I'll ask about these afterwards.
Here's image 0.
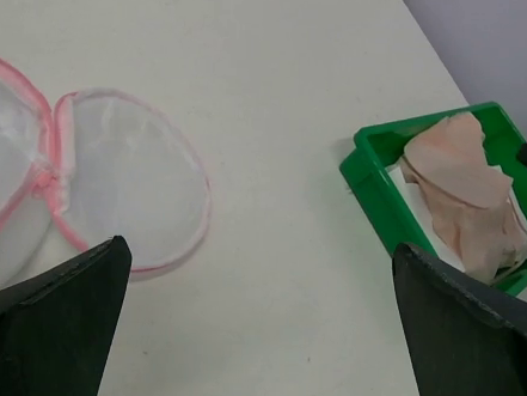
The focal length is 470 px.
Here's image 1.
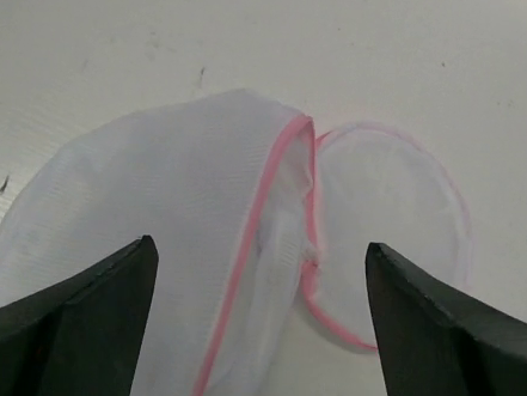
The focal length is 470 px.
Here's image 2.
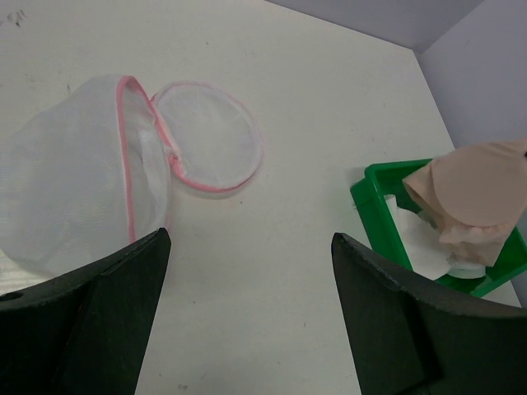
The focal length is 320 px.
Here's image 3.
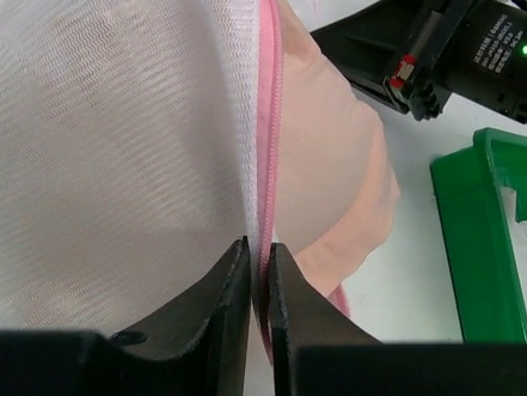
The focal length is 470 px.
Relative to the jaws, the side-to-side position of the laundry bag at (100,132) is 49 mm to the left.
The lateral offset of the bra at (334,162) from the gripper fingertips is 27 mm to the right.
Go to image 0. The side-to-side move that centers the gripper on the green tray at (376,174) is 111 mm to the right.
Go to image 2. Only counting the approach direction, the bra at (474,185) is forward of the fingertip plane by 200 mm.
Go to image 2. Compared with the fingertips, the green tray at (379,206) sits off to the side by 178 mm to the right.
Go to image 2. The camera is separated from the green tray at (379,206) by 483 mm.
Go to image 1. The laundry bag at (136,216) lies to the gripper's left.
